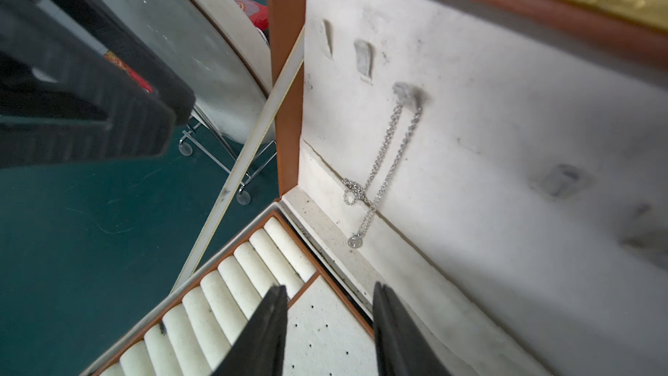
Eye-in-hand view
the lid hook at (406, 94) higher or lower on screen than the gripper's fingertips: higher
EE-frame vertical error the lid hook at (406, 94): up 0.065 m
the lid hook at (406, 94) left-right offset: right 0.034 m
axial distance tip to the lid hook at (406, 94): 0.043 m
